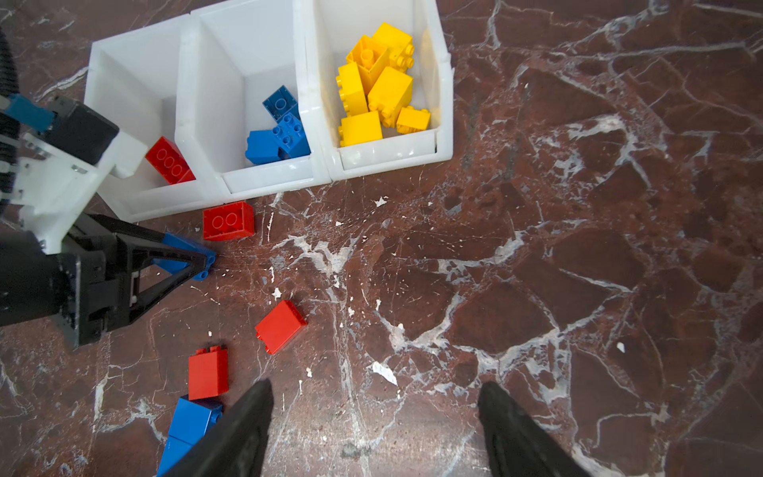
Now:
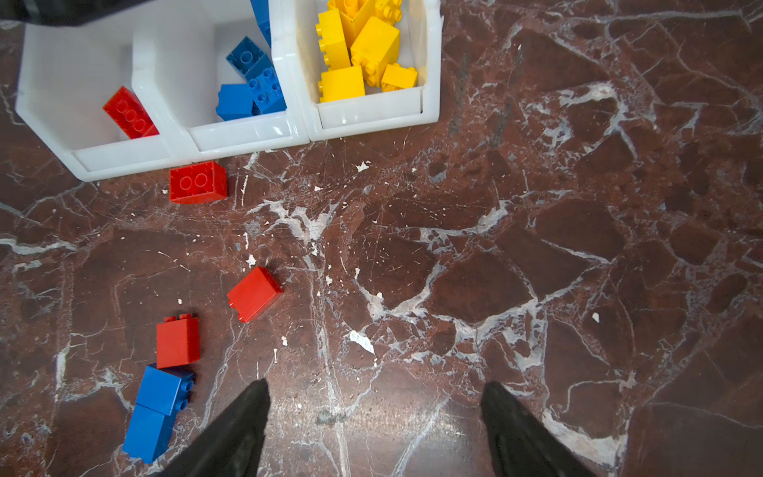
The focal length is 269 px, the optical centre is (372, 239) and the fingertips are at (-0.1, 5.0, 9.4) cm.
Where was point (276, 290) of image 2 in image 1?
[301, 322]
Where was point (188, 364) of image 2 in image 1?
[217, 395]
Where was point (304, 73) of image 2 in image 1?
[326, 120]
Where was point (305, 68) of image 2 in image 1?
[327, 115]
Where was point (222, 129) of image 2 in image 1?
[252, 173]
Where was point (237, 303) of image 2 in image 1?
[263, 335]
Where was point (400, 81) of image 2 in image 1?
[414, 122]
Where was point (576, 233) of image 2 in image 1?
[594, 262]
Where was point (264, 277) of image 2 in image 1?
[289, 309]
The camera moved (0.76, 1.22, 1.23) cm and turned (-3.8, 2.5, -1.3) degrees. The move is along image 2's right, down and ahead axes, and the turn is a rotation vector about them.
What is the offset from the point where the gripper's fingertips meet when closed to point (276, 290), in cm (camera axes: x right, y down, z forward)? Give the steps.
Match in image 1: (301, 322)
Lens distortion: small
Corrected for the turn = (301, 322) rotated by (3.8, -2.5, 1.3) degrees = (288, 302)
Shift in x = 288 - 276 = 12 px
Pixels from centre = 288 - 372 = -84 px
Depth = (focal length * move right - pixels from centre * move ahead) / shift = (269 * 0.76 - (-84) * 1.23) / 12 = (204.44 - (-103.32)) / 12 = 307.76 / 12 = 25.6 cm
Right of the camera: about -9.1 cm
Down from the camera: about 4.5 cm
Offset = (right, down, depth) - fingertips = (-9.1, 4.5, 25.6) - (-0.1, 5.0, 9.4) = (-9.0, -0.5, 16.2) cm
Between the fingers? no
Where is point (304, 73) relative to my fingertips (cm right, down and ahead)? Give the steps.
Match in image 1: (326, 120)
Lens distortion: small, but non-square pixels can throw off triangulation
Estimated depth: about 21.8 cm
Right of the camera: about -5.5 cm
Down from the camera: about -12.6 cm
Offset = (right, down, depth) - fingertips = (-5.5, -12.6, 21.8) - (-0.1, 5.0, 9.4) = (-5.4, -17.6, 12.4) cm
Between the fingers? no
